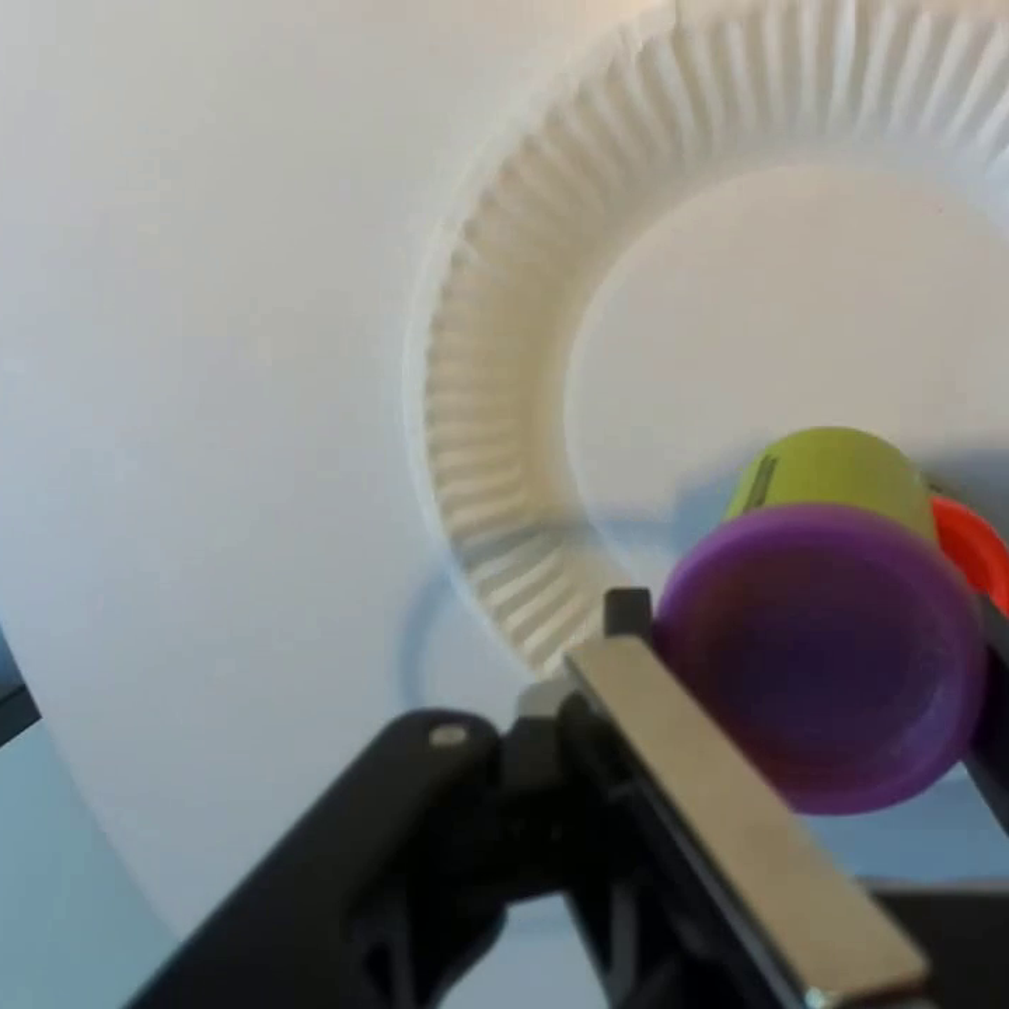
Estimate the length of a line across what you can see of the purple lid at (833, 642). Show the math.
Real span ≈ 4.8 cm
Edges: (725, 523), (948, 769)
Apparent span = √((948 - 725)² + (769 - 523)²) = 332 px
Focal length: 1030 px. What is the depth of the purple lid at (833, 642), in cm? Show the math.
Distance = focal length · real span / apparent span = 1030 · 4.8 / 332 = 14.9 cm
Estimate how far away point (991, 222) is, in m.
0.260
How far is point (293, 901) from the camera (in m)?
0.086
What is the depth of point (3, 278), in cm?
32.7
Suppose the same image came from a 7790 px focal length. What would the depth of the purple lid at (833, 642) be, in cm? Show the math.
Distance = focal length · real span / apparent span = 7790 · 4.8 / 332 = 112.6 cm
